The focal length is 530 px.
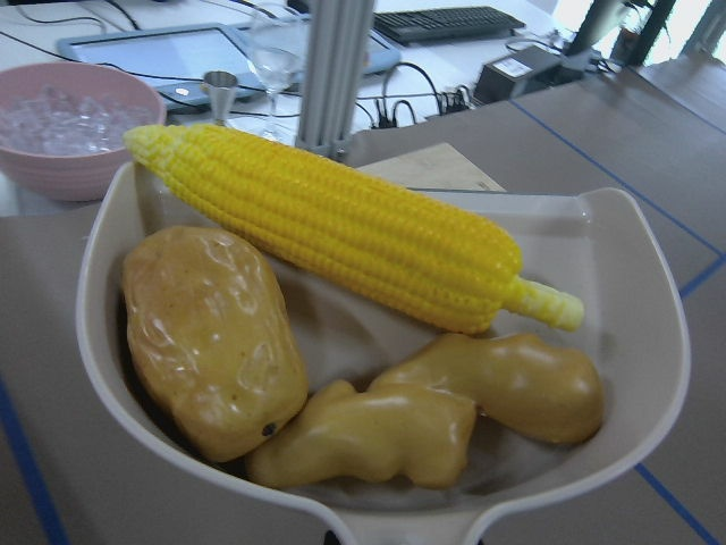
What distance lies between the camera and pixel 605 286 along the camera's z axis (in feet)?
0.818

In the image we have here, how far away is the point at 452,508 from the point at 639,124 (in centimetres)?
94.2

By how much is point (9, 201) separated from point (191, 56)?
0.431 m

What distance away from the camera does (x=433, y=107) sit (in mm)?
950

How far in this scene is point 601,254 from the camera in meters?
0.256

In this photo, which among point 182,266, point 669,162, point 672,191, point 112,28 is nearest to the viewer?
point 182,266

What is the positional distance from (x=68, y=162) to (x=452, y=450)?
1.635ft

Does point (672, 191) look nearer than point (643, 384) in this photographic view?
No

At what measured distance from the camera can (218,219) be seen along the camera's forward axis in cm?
22.2

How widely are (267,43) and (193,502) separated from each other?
0.619m

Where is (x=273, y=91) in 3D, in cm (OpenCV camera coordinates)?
(-12.9, -26.6, 76.1)

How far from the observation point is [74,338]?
41.6cm

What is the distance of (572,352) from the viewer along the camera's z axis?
20.9cm

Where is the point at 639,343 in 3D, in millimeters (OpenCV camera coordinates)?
(116, 29, 222)

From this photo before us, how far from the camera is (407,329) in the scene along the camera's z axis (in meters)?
0.238

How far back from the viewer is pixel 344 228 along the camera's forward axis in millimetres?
209

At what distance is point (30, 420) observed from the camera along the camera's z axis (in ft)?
1.199

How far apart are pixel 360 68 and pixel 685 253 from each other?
48.1cm

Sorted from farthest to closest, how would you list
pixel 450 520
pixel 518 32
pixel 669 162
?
pixel 518 32 → pixel 669 162 → pixel 450 520

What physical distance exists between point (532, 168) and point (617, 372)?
57.5 centimetres

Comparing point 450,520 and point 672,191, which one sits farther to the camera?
point 672,191

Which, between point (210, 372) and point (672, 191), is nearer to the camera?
point (210, 372)

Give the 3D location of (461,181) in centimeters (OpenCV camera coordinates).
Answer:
(12.1, -11.8, 65.7)
